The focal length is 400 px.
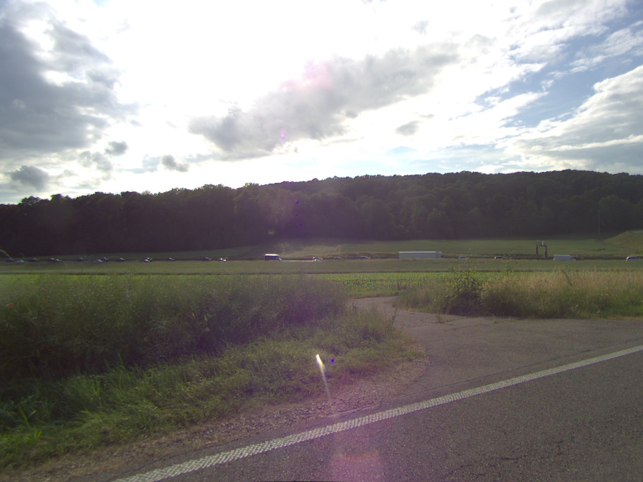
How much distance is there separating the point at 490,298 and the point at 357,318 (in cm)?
628

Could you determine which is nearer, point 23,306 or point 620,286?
point 23,306

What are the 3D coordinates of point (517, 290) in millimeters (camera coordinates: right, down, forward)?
(5711, 1392, 11843)

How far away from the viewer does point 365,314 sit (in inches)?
292

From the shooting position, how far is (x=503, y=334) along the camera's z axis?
7.27 meters

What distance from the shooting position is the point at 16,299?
13.9 feet

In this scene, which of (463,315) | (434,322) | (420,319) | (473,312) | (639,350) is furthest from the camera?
(473,312)

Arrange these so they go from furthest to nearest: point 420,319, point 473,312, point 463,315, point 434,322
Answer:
1. point 473,312
2. point 463,315
3. point 420,319
4. point 434,322

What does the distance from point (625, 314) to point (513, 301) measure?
2.46 meters

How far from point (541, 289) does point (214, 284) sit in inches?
400

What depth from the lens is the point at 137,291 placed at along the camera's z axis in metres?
5.26

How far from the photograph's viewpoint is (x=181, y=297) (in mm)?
5495

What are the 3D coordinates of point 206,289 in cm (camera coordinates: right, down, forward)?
(-177, 72, 601)

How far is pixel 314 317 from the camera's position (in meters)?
7.65

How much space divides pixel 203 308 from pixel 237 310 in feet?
1.64

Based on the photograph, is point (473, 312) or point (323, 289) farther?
point (473, 312)

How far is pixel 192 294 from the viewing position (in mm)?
5713

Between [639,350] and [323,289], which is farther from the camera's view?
[323,289]

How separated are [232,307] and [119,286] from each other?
2049 mm

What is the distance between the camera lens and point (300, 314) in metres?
8.36

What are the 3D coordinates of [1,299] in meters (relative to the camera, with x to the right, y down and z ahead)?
(-3.54, 0.63, 4.21)

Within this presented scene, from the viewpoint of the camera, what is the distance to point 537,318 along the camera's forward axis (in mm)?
9421

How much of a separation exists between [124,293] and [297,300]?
149 inches
